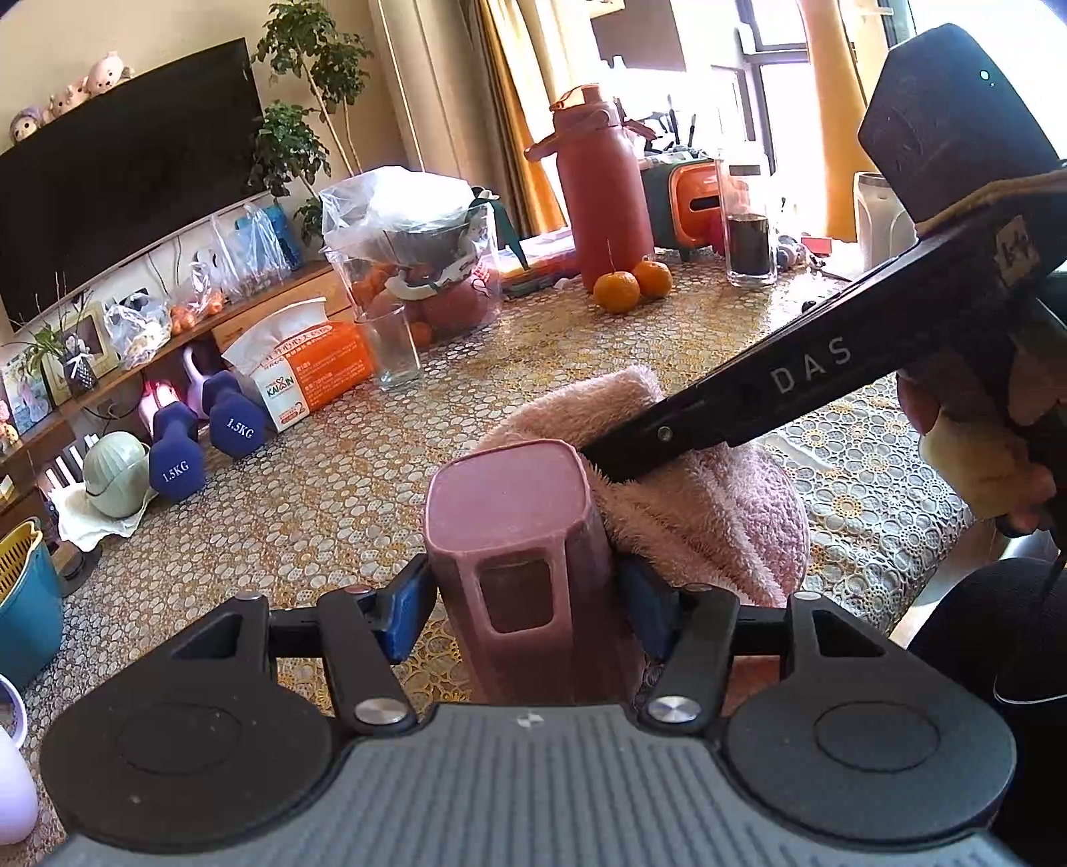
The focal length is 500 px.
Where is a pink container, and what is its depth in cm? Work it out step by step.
Pixel: (516, 507)
Opposite edges: (444, 603), (613, 560)
Apparent size = √((613 - 444)² + (603 - 560)²) = 174 px
Physical size ≈ 4.6 cm
Depth = focal length × physical size / apparent size = 500 × 4.6 / 174 = 13.2 cm
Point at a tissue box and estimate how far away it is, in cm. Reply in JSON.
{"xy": [312, 373], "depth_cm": 47.7}
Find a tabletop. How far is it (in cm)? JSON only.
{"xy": [319, 480], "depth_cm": 38.1}
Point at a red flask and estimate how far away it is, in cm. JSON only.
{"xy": [603, 192], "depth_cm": 52.4}
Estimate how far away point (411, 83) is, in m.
1.403
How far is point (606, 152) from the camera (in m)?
0.500
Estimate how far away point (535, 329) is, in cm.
55.0
